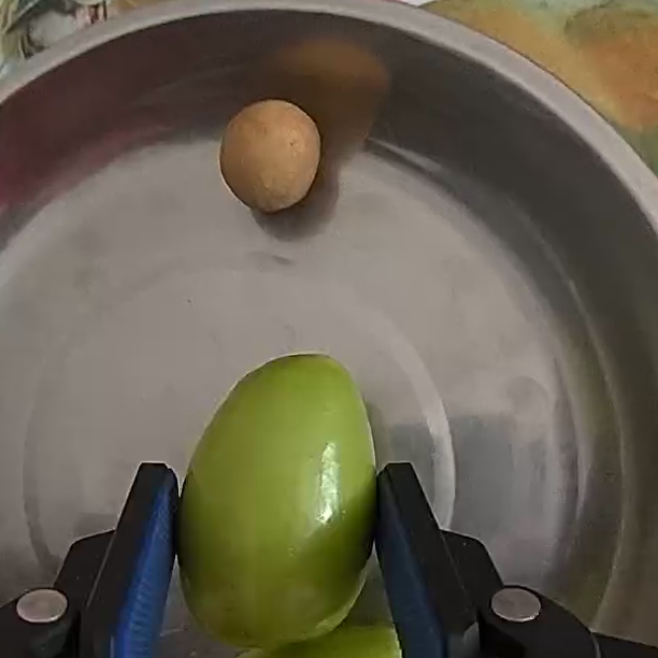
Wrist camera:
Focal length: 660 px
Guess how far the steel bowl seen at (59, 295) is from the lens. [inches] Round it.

About 7 inches.

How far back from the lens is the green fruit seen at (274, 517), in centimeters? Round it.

About 10 centimeters.

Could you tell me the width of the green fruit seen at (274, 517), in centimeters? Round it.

About 3 centimeters.

